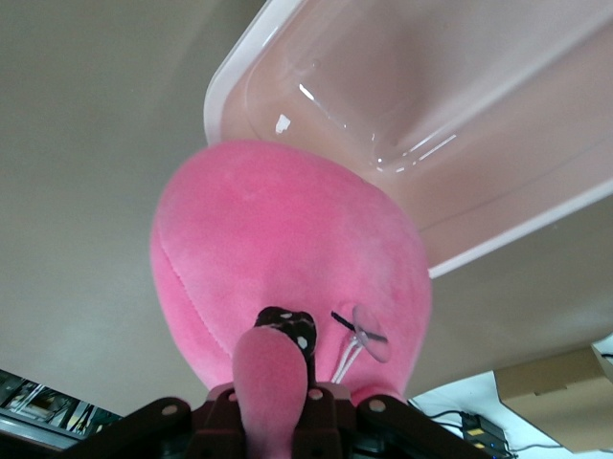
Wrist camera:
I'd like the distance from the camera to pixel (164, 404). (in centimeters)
approx. 10.9 centimeters
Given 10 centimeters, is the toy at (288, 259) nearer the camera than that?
no
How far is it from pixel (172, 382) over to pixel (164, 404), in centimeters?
approx. 85.1 centimeters
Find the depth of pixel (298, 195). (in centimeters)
approx. 20.5 centimeters
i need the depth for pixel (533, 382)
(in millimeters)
approx. 626 millimeters
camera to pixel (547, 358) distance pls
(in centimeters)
approx. 62.7 centimeters
